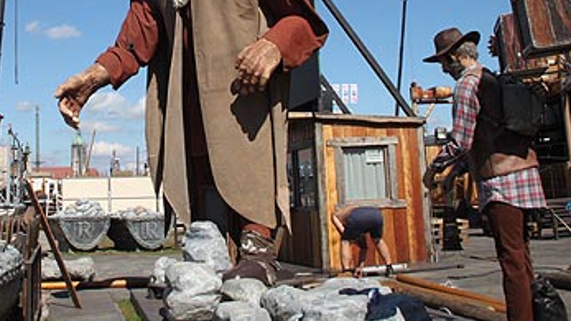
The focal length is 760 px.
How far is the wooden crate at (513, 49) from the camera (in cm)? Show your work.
Edges: (497, 16), (545, 72)
Physical size ≈ 30.4 cm
Size in the image = √((545 − 497)² + (72 − 16)²) = 74 px
Distance from the camera = focal length × physical size ÷ size in the image = 760 × 30.4 ÷ 74 = 312.2 cm
